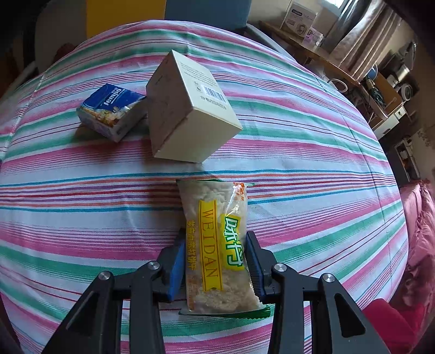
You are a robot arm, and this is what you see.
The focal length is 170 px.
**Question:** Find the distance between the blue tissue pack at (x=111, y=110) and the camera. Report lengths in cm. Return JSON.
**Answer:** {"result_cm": 12.5}

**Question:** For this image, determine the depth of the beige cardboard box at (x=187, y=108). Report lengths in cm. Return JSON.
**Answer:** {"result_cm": 8.9}

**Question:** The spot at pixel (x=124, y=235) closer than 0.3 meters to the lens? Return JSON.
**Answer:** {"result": true}

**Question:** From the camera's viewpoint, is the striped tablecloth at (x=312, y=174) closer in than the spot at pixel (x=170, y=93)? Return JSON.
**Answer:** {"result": false}

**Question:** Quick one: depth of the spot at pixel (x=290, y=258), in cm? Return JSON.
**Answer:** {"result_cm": 13.2}

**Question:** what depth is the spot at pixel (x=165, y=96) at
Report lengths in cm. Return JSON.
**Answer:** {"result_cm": 11.0}

